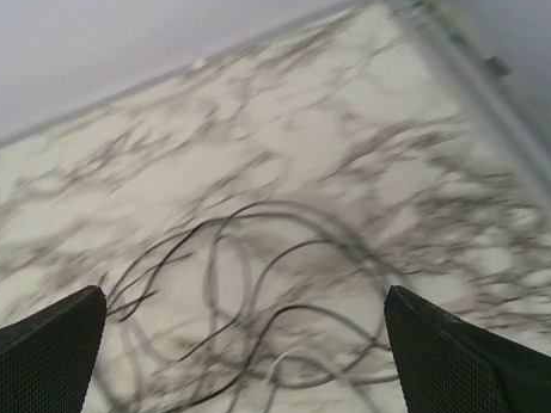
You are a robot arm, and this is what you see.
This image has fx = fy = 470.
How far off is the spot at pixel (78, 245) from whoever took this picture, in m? The camera is 0.456 m from the spot at pixel (78, 245).
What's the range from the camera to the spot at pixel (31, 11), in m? It's about 0.515 m away.
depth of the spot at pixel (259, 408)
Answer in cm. Roughly 32.3 cm from the viewpoint.
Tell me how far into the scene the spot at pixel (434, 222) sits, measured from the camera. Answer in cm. It's about 37.5 cm away.
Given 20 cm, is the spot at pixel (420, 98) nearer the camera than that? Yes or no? No
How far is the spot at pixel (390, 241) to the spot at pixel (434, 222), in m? Best guess: 0.038 m.
